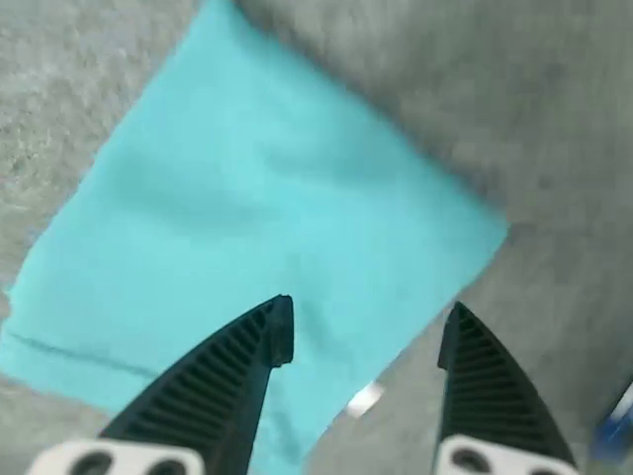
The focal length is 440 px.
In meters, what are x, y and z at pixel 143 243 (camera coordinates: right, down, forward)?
(-0.083, 0.003, 0.204)

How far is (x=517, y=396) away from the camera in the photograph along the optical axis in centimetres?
9.0

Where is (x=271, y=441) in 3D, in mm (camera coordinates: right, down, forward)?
(-27, 100, 220)

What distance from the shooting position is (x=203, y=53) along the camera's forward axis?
186 mm

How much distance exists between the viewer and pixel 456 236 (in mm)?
190

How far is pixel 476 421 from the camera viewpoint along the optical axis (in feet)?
0.275

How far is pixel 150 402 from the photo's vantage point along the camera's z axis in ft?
0.284

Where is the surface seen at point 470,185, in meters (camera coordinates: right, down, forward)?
(0.060, -0.022, 0.185)

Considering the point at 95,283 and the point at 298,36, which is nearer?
the point at 298,36

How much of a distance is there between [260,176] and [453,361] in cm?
12.1

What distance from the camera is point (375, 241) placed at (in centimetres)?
19.4

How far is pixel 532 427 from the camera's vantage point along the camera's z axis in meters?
0.082

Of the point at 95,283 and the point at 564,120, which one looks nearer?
the point at 564,120

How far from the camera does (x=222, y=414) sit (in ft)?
0.285

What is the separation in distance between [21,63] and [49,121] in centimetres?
2.7

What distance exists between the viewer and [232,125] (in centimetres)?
18.9

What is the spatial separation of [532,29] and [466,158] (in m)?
0.054

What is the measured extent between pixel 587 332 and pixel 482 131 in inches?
3.90

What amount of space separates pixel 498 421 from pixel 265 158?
0.140 metres

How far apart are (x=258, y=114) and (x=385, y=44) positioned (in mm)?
58
